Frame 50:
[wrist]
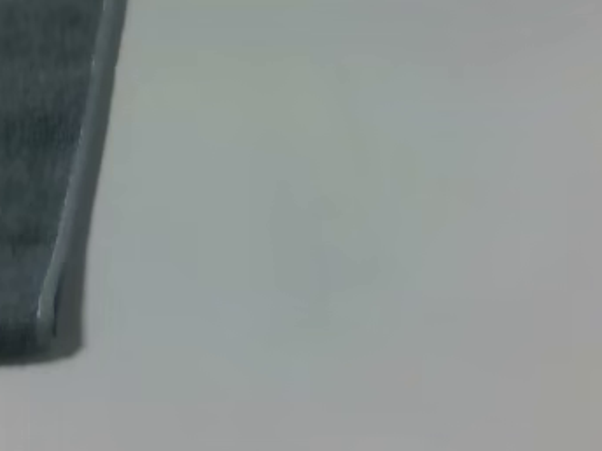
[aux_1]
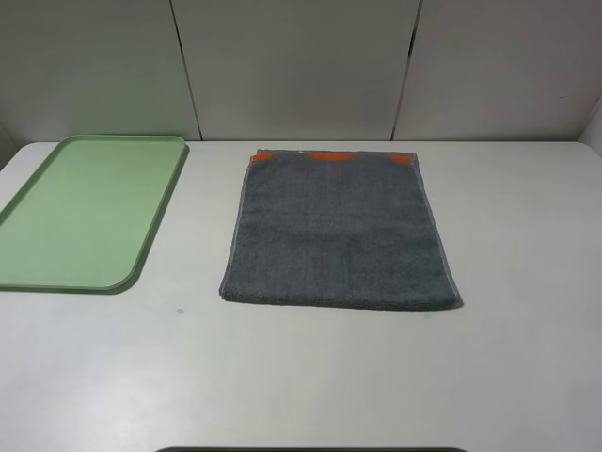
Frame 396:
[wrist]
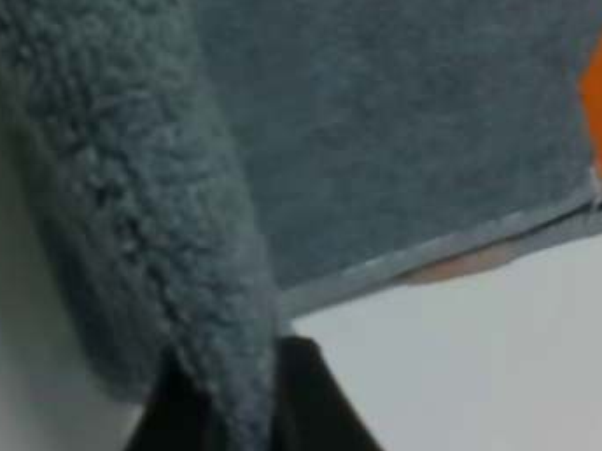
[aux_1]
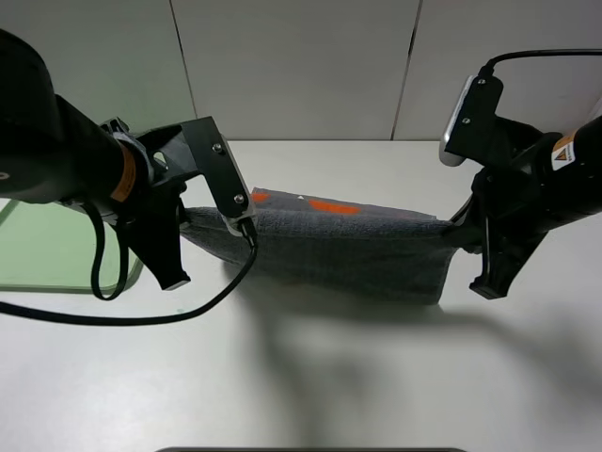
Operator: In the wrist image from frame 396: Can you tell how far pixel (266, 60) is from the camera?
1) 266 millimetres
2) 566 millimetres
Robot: 1)
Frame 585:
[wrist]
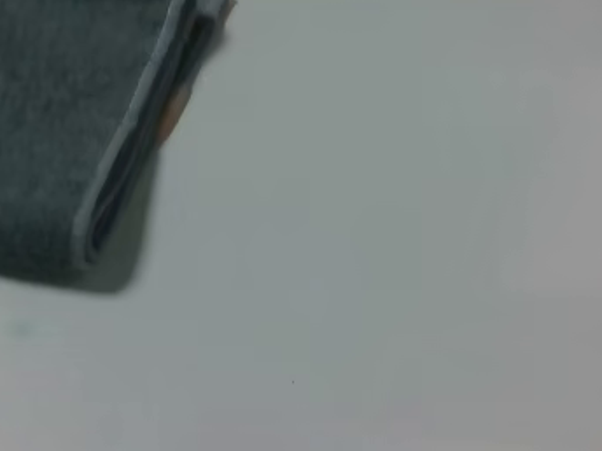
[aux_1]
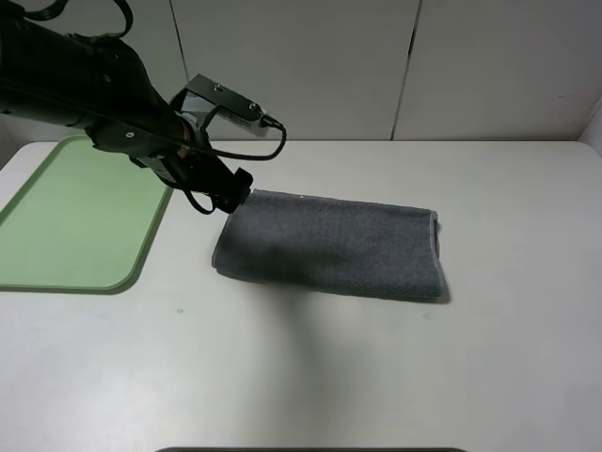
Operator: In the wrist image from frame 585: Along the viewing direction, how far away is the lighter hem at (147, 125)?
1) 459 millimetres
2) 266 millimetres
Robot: 1)
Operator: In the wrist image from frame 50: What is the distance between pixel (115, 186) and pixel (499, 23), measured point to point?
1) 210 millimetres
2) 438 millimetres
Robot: 1)
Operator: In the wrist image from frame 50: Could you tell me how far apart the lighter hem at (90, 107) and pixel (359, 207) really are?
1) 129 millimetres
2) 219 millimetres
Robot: 1)
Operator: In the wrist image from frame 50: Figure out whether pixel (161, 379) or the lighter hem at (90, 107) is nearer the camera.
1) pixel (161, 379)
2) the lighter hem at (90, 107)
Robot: 1)
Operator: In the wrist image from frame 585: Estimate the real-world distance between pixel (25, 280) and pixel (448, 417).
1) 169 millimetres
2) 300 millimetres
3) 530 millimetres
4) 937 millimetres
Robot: 1)
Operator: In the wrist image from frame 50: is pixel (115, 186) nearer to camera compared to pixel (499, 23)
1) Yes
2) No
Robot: 1)
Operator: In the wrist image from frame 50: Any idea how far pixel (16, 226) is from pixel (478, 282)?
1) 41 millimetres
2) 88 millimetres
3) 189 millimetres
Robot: 3)
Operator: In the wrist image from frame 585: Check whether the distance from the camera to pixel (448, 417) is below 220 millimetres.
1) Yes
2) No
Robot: 2)
